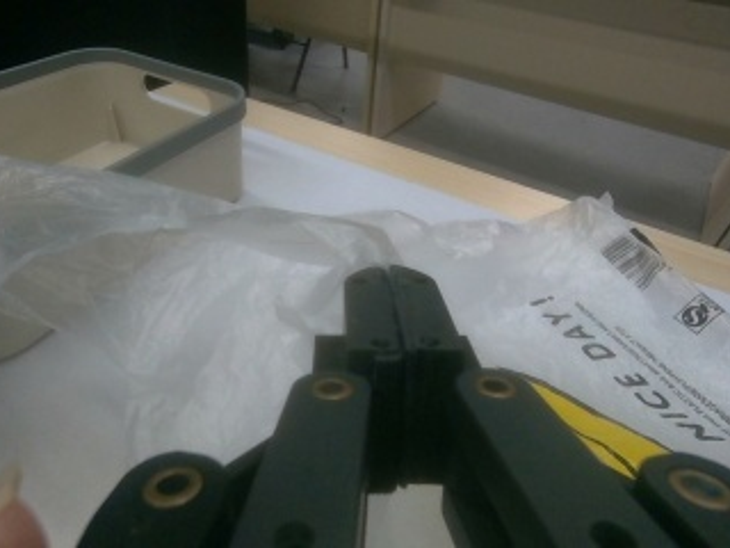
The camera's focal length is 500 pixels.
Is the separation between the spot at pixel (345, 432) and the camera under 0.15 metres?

yep

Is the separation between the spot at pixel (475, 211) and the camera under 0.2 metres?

nope

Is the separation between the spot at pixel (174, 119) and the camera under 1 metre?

yep

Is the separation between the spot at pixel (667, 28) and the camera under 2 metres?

yep

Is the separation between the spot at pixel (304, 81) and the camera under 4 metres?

yep

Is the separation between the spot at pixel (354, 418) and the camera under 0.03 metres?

nope

